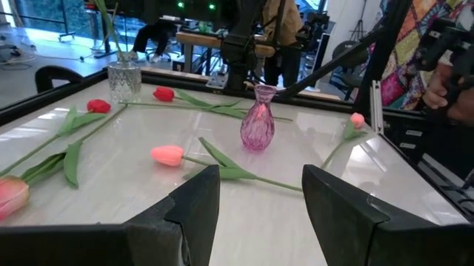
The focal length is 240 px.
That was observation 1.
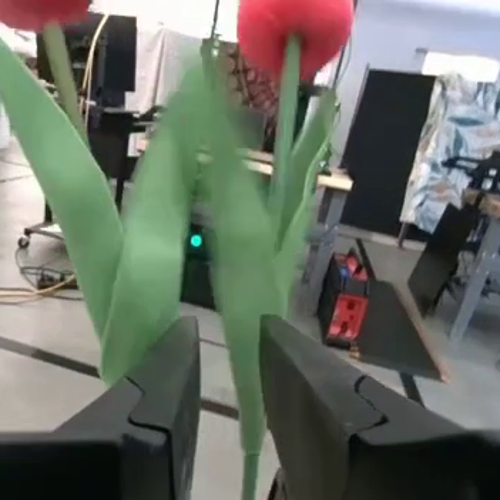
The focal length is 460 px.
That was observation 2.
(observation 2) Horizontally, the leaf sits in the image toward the left.
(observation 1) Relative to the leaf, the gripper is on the right.
